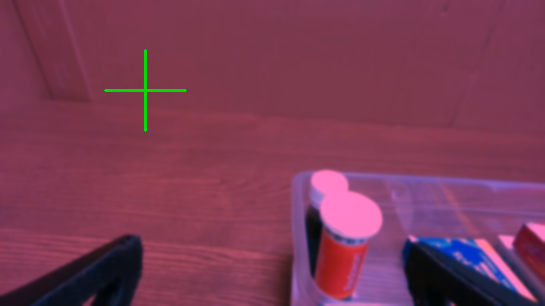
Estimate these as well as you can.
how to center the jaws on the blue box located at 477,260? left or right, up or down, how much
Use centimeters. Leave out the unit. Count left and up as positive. (-19.3, -13.2)
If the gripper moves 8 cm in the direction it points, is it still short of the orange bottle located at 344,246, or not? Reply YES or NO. NO
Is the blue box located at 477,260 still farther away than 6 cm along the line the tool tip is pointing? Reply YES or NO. YES
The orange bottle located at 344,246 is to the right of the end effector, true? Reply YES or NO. YES
